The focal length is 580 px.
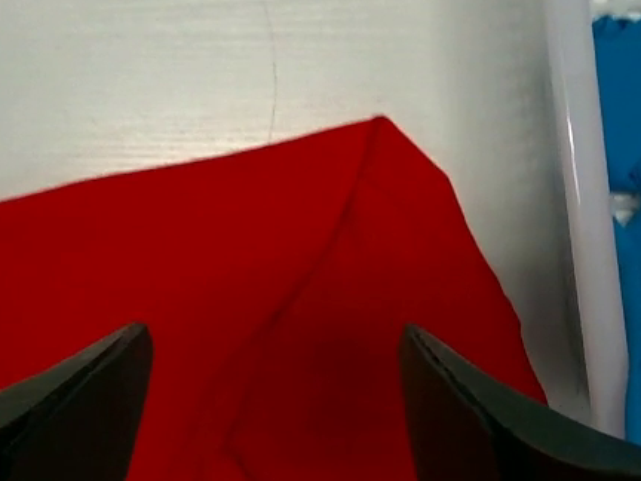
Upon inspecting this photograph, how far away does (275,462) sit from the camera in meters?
0.29

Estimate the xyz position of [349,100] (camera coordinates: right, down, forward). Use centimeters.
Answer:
(1.4, -6.8, 28.8)

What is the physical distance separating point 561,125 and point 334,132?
0.12 metres

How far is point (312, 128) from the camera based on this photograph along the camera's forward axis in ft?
0.94

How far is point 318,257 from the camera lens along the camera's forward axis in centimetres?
28.4

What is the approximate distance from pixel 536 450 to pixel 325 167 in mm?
223

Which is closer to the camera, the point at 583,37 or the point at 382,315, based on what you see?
the point at 583,37

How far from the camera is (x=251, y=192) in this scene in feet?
0.93

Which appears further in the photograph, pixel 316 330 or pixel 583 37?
pixel 316 330

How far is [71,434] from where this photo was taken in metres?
0.09

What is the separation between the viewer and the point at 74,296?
280 mm

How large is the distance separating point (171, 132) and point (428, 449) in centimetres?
21.6

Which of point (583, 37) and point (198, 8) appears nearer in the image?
point (583, 37)

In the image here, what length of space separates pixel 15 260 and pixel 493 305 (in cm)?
23.7

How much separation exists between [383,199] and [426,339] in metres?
0.16

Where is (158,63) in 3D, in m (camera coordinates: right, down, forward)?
(-0.080, -0.087, 0.286)

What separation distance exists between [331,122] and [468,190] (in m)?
0.07

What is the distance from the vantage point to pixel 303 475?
0.29 metres

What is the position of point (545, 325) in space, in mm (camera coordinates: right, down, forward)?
(111, 42, 290)

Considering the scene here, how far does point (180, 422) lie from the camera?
28.2 centimetres

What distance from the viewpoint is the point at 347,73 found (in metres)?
0.29
